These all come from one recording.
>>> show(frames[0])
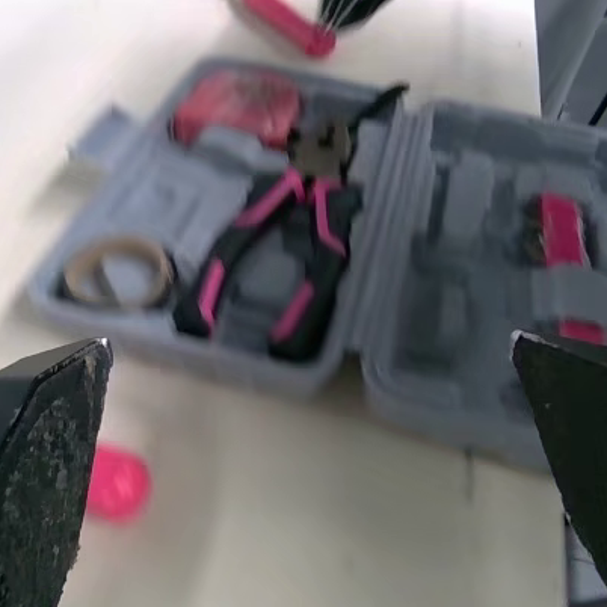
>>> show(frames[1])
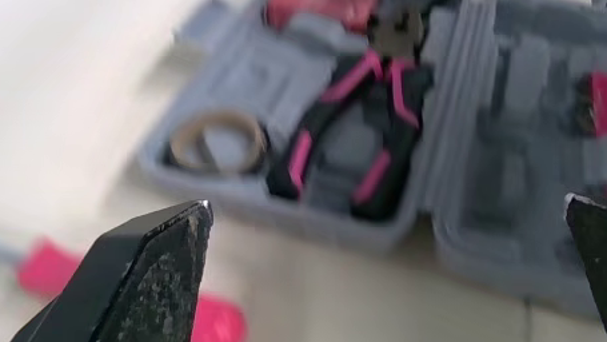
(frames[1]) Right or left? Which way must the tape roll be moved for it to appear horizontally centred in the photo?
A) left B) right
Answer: B) right
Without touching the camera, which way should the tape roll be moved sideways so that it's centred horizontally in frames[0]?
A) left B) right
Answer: B) right
